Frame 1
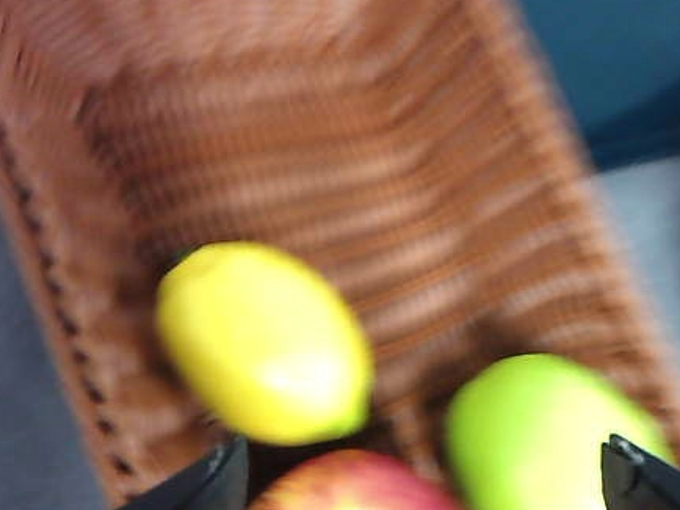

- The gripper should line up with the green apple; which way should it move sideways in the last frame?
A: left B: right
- B: right
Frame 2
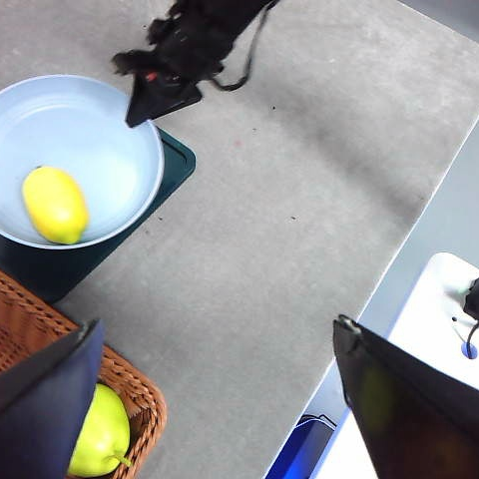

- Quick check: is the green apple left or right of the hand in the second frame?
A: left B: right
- A: left
